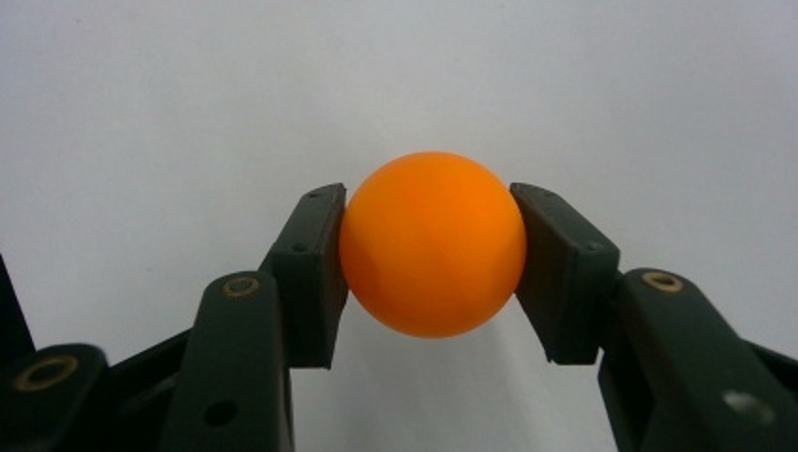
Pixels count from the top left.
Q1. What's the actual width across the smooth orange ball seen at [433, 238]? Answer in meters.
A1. roughly 0.042 m

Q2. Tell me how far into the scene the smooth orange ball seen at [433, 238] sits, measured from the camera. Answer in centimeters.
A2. roughly 8.5 cm

